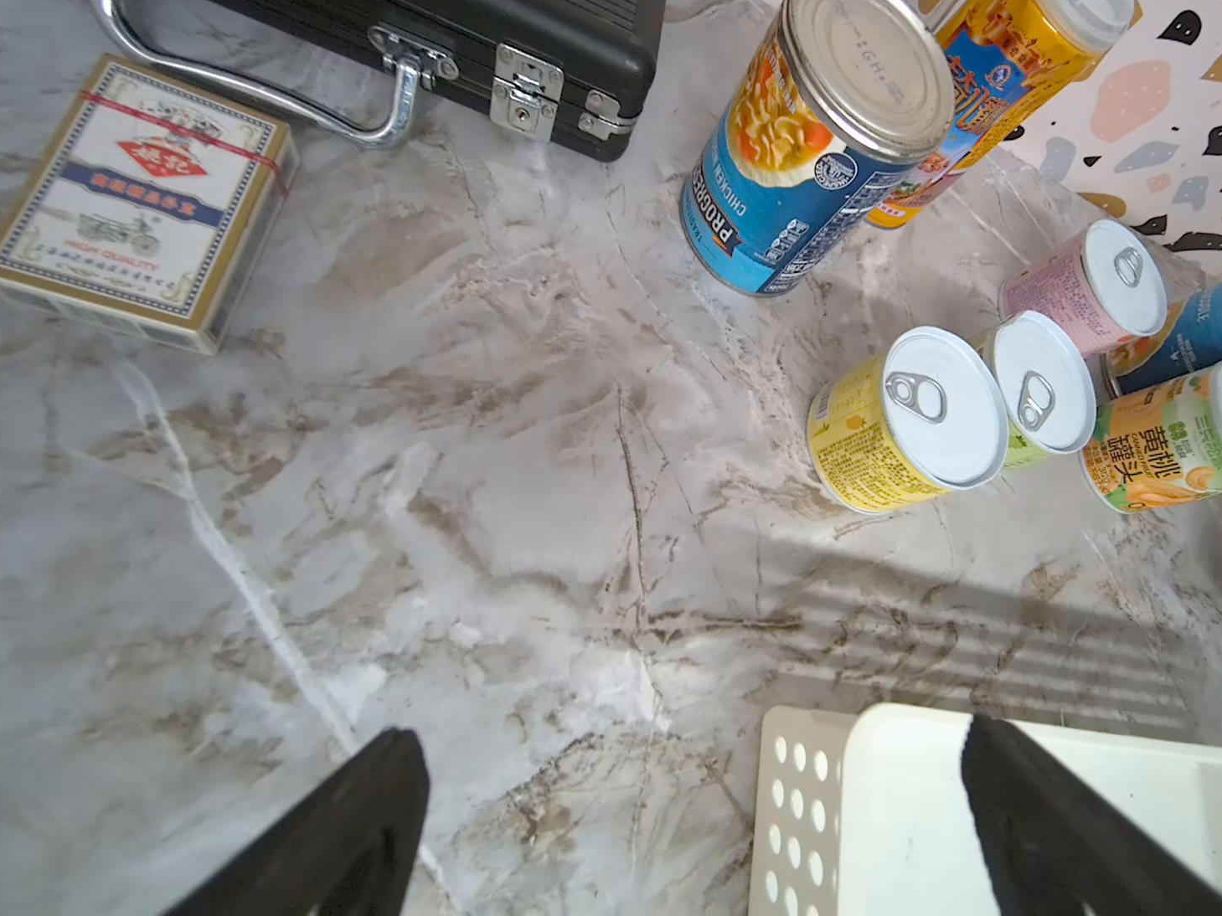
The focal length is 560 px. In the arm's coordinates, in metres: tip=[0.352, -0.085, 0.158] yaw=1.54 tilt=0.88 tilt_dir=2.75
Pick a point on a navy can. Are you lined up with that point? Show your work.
Navy can: at (836, 118)
Spot straight below the gripper: (547, 692)
Error right in the image ~ 0.072 m
Error up in the image ~ 0.192 m
Image right, in the arm's axes = (cos(yaw), sin(yaw)) = (cos(1.54), sin(1.54)) = (0.031, 1.000)
Image up, in the arm's axes = (-sin(yaw), cos(yaw)) = (-1.000, 0.031)
Move = error right * image right + error up * image up = 0.072 * (0.031, 1.000) + 0.192 * (-1.000, 0.031) = (-0.190, 0.078) m
Target = tip + move = (0.352, -0.085) + (-0.190, 0.078) = (0.162, -0.007) m
Length of the move = sqrt((-0.190)**2 + 0.078**2) = 0.205 m
Lined up (within 0.02 m)? 0.205 >= 0.02, so no
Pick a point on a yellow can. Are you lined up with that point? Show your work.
Yellow can: at (909, 422)
Spot straight below the gripper: (547, 692)
Error right in the image ~ 0.139 m
Error up in the image ~ 0.104 m
Image right, in the arm's axes = (cos(yaw), sin(yaw)) = (cos(1.54), sin(1.54)) = (0.031, 1.000)
Image up, in the arm's axes = (-sin(yaw), cos(yaw)) = (-1.000, 0.031)
Move = error right * image right + error up * image up = 0.139 * (0.031, 1.000) + 0.104 * (-1.000, 0.031) = (-0.100, 0.142) m
Target = tip + move = (0.352, -0.085) + (-0.100, 0.142) = (0.252, 0.057) m
Length of the move = sqrt((-0.100)**2 + 0.142**2) = 0.174 m
Lined up (within 0.02 m)? 0.174 >= 0.02, so no
